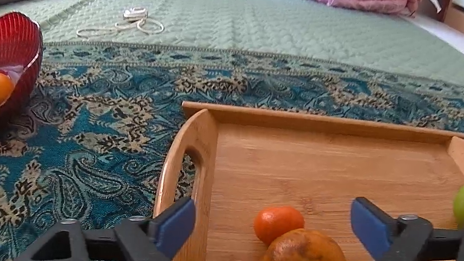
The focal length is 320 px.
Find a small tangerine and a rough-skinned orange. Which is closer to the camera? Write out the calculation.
Small tangerine: at (279, 222), depth: about 20.9 cm
Rough-skinned orange: at (304, 258), depth: about 16.8 cm
Depths: 16.8 < 20.9
Closer to the camera: rough-skinned orange
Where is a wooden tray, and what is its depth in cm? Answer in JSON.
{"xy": [332, 160], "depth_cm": 32.6}
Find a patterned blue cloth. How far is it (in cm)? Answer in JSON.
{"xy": [87, 129], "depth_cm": 29.7}
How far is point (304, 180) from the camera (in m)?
0.29
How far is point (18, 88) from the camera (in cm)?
26.6
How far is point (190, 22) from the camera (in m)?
0.70
